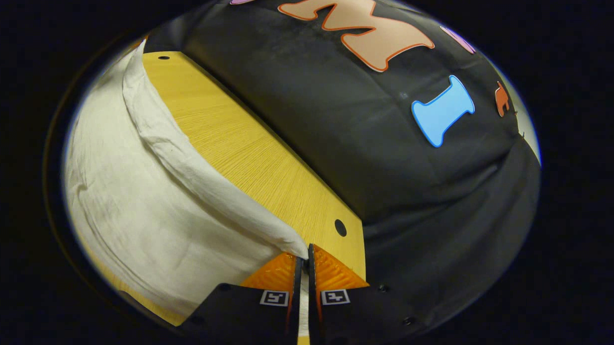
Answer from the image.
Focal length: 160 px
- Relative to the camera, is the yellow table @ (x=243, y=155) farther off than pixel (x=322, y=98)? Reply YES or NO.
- NO
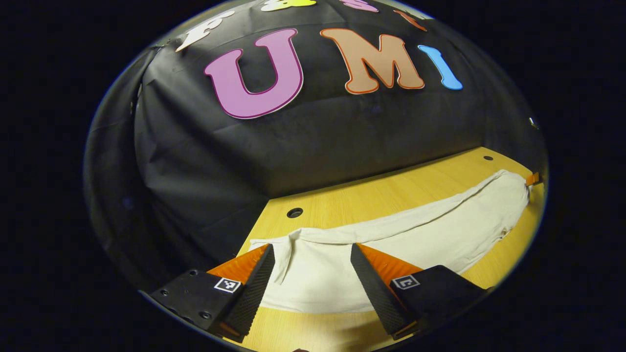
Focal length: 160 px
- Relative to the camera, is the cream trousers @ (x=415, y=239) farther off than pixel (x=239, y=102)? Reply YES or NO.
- NO
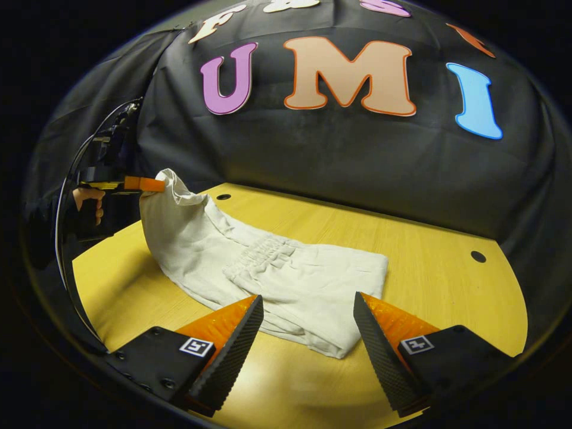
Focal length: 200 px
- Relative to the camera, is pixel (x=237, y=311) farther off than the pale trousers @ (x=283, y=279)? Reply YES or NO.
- NO
